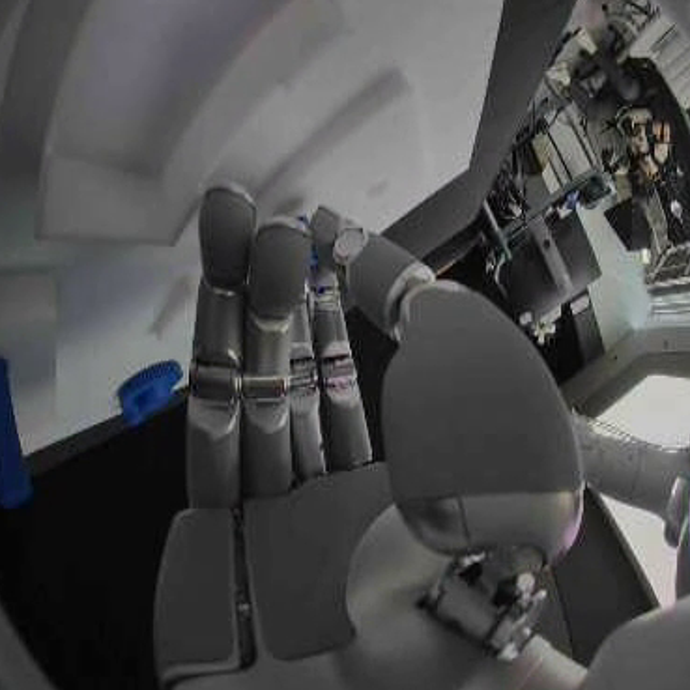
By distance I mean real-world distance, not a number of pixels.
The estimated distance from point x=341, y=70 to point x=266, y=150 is 1.4 in.
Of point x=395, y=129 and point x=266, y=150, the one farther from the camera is point x=395, y=129.
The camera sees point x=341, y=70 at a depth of 2.5 in.
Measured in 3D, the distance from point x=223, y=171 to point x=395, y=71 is 2.9 in.
